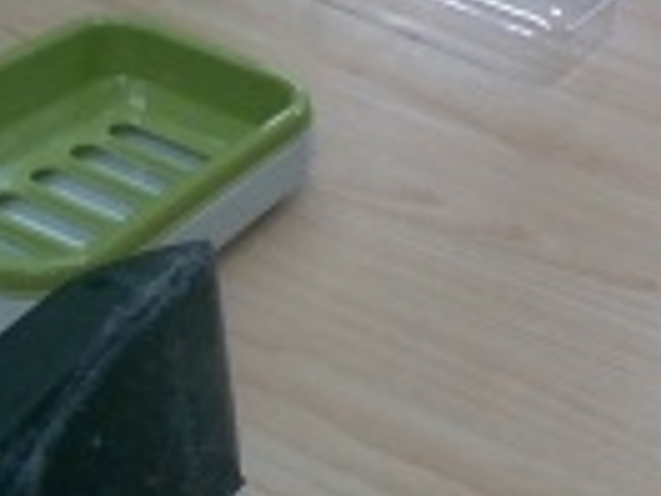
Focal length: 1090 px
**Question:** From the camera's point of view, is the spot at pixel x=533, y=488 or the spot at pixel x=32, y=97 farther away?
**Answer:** The spot at pixel x=32, y=97.

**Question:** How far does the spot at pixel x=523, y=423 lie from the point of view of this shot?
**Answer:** 12.2 inches.

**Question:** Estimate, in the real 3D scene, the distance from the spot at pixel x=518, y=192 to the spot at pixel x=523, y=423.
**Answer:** 4.6 inches.

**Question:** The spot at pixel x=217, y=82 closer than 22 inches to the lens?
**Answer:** Yes.

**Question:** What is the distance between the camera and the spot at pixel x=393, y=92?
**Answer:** 18.0 inches.

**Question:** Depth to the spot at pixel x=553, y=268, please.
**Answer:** 14.4 inches.

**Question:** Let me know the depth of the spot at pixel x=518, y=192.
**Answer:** 15.8 inches.

